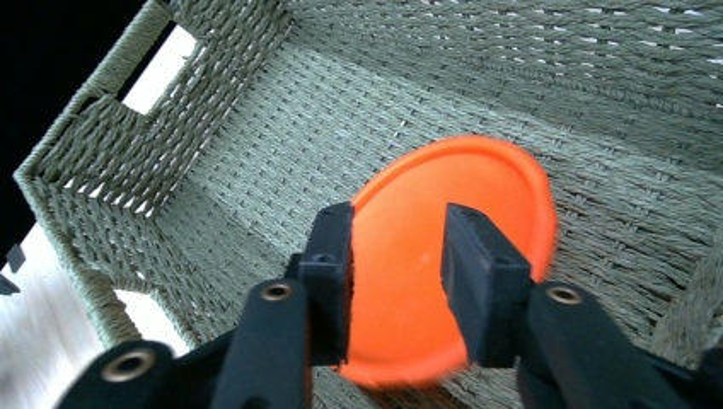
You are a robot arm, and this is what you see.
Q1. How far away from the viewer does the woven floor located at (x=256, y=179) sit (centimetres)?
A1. About 32.5 cm.

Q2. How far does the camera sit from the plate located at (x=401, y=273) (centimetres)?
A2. About 20.1 cm.

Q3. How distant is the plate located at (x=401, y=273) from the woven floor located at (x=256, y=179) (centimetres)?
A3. About 17.8 cm.

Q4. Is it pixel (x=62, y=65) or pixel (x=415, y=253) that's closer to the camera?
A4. Pixel (x=415, y=253).

